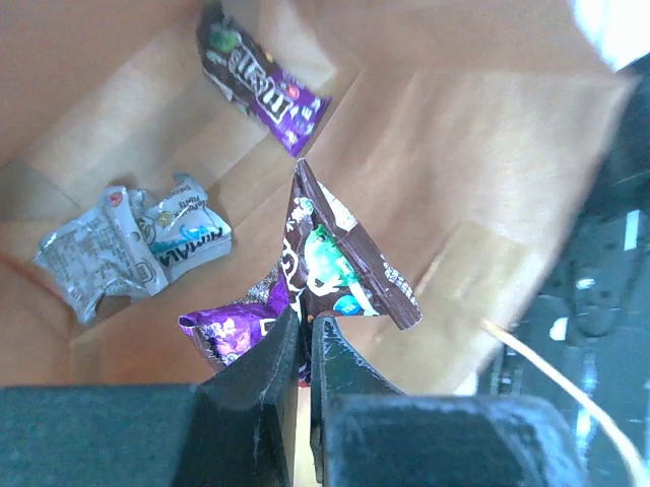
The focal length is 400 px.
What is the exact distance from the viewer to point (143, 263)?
0.964 feet

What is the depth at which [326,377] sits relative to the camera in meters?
0.08

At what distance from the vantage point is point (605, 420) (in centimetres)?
29.7

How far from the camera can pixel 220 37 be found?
0.31 meters

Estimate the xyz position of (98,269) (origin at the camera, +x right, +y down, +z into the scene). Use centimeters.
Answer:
(-17.5, 1.7, 29.6)

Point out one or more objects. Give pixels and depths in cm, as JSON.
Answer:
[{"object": "brown candy packet", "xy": [340, 264], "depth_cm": 12.7}, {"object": "purple packet", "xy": [229, 330], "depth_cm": 13.2}]

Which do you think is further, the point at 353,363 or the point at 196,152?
the point at 196,152

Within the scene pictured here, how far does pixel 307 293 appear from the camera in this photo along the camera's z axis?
12.9 cm

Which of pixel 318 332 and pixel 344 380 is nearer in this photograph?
pixel 344 380

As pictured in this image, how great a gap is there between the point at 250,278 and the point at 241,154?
0.11m

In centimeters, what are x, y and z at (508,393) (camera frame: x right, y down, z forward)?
(14.0, 11.5, 30.7)

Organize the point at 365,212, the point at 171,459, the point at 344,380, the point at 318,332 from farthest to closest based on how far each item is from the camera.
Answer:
the point at 365,212
the point at 318,332
the point at 344,380
the point at 171,459

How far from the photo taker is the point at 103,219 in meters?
0.30

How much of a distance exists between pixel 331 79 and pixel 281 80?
51mm

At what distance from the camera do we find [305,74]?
0.36 meters

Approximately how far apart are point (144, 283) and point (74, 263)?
0.06 meters

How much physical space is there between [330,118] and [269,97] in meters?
0.05

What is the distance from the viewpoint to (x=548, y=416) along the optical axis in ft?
0.11
